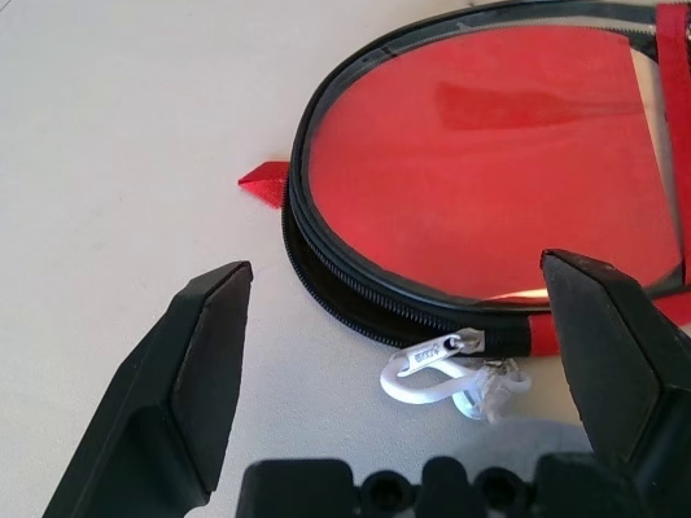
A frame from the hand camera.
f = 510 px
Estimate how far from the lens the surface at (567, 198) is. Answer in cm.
20.3 cm.

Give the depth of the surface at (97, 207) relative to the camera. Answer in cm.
26.2 cm.

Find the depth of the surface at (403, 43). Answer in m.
0.250 m.

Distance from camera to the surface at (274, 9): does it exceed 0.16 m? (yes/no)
Yes.

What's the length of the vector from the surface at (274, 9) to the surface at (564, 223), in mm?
226 mm.

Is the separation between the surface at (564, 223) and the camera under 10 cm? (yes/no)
No.

